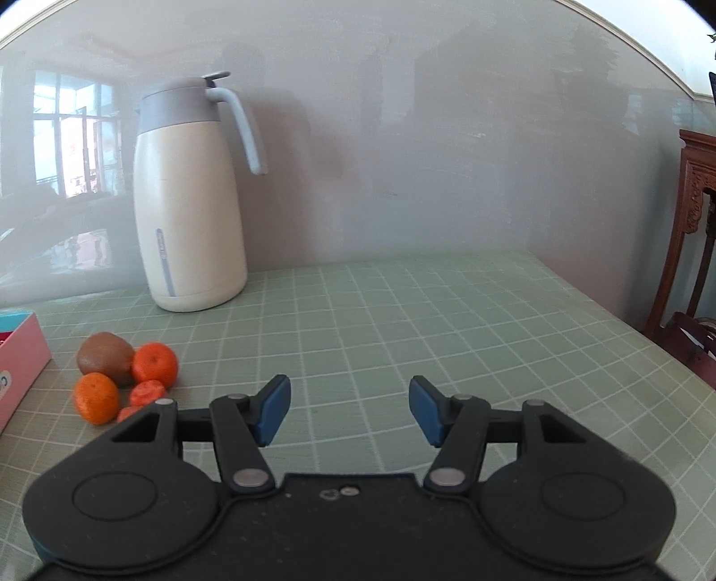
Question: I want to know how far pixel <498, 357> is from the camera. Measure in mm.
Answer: 266 millimetres

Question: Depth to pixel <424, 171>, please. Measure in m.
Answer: 0.456 metres

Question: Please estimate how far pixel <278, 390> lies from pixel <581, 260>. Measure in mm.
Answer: 700 millimetres

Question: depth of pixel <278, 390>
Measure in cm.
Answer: 10.9 centimetres

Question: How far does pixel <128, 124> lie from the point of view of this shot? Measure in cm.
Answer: 34.9 centimetres

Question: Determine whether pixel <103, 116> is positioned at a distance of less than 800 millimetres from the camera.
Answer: yes

